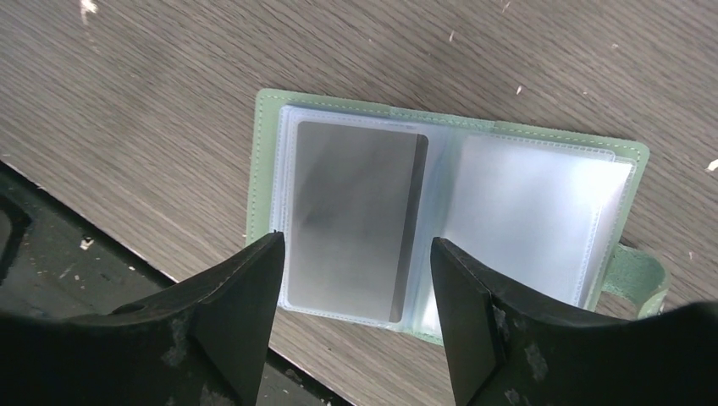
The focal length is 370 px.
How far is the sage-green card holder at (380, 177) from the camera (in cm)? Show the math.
Physical size ≈ 18.0 cm
Edges: (248, 199), (655, 259)
Apparent size = √((655 − 248)² + (259 − 199)²) = 411 px
Depth = focal length × physical size ÷ apparent size = 370 × 18.0 ÷ 411 = 16.2 cm
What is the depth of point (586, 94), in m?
0.143
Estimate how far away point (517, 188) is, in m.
0.145
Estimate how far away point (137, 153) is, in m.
0.181
